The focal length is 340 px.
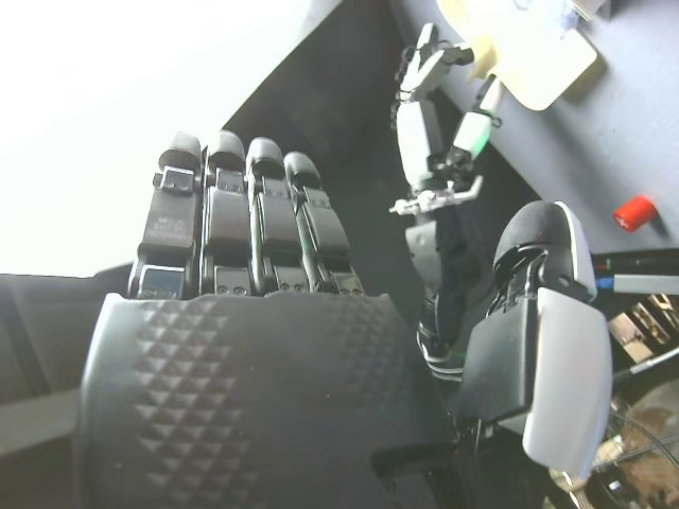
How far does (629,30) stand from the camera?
0.23m

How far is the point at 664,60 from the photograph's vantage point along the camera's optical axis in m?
0.22

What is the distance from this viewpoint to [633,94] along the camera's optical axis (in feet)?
0.88

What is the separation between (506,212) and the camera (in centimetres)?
76.5

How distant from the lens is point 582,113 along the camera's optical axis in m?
0.36

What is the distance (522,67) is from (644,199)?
201 millimetres

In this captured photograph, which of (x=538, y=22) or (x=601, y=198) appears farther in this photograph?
(x=601, y=198)

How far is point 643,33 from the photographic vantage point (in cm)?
22.0

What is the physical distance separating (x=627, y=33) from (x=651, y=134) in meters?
0.10

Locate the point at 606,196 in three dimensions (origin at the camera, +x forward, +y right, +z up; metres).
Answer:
(0.449, 0.365, 0.105)

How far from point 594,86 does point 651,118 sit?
65 mm

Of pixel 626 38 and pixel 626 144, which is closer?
pixel 626 38

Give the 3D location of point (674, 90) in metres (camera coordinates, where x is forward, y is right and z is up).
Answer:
(0.230, 0.245, 0.135)

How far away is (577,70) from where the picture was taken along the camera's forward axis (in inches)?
11.93

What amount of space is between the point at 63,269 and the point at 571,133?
0.84 metres

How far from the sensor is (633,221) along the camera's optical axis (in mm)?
359

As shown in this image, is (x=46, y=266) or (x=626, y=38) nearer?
(x=626, y=38)

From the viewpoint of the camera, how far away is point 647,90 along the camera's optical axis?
0.828 feet

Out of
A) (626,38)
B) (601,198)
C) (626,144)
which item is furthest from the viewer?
(601,198)

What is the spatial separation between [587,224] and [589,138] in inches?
10.46

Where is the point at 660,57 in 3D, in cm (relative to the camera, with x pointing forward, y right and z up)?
(22.2, 22.7, 15.4)

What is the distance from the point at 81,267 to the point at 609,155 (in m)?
0.84

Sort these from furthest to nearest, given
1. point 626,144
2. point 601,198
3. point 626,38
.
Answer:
point 601,198 → point 626,144 → point 626,38
